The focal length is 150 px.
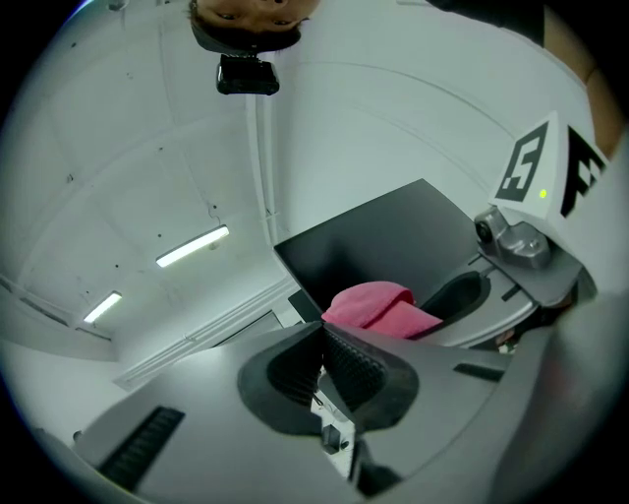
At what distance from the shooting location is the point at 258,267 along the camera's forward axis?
3.206 metres

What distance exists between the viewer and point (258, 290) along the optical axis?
2.886m

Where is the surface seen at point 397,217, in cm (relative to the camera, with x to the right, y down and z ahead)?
(16.8, -7.4, 28.4)

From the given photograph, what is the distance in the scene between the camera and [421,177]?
2.491 ft

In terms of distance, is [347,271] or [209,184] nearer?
[347,271]

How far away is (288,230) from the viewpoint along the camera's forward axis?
296.0 cm

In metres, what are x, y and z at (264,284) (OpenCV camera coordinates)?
(-1.079, 0.681, 2.954)

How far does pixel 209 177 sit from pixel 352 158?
195.5 cm

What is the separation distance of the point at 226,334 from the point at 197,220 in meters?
2.334

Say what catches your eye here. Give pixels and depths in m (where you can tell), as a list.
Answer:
- monitor [373,241]: 0.234 m
- cloth [377,307]

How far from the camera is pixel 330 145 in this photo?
3.859 ft

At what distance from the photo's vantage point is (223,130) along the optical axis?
54.77 inches

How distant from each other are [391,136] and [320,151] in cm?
74.5

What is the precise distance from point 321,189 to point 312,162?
0.315 meters

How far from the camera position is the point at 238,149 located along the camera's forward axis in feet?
5.594

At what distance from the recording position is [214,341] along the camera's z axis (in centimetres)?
250.0

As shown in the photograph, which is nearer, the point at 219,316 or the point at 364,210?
the point at 364,210

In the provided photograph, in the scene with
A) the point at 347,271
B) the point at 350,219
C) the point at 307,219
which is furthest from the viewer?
the point at 307,219
